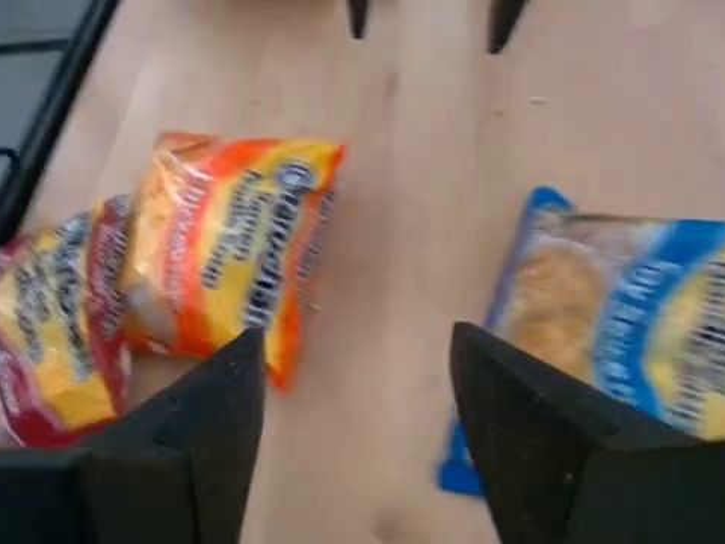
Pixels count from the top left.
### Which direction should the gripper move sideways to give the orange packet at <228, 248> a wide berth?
Right

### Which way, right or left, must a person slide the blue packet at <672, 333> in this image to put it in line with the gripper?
Left

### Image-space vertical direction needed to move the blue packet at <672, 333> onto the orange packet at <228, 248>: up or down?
Up

